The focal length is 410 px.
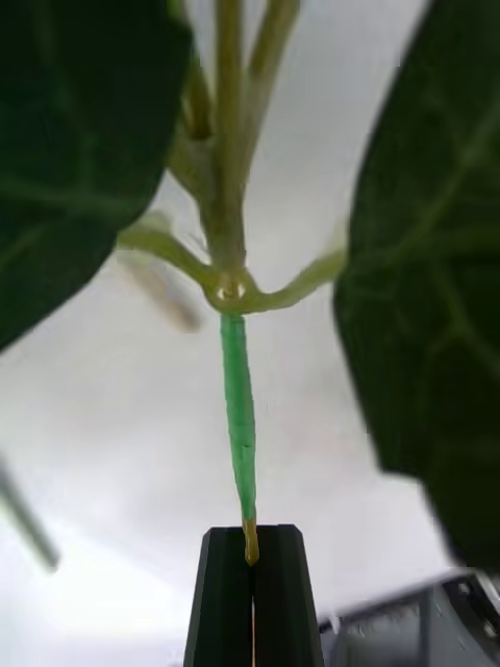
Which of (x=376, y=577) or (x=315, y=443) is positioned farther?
(x=376, y=577)

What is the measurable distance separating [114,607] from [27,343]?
0.22 metres

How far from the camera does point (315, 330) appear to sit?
0.15 metres

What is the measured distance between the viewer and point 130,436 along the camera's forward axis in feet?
0.63

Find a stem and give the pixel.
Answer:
(238, 417)

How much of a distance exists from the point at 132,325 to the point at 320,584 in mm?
195

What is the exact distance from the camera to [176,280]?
14.9cm

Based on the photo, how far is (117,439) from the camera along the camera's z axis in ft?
0.64

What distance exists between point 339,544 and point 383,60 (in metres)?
0.22

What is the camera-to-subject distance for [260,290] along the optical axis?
0.15 m

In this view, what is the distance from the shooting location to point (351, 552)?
0.732 feet

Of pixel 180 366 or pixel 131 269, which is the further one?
pixel 180 366

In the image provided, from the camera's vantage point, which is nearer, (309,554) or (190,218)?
(190,218)

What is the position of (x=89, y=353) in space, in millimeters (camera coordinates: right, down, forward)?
(-65, 8, 170)

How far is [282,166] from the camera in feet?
0.41

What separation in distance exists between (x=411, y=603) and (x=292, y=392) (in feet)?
0.99

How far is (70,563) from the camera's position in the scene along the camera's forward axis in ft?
0.85

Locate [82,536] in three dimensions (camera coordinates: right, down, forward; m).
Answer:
(-0.096, 0.120, 0.242)
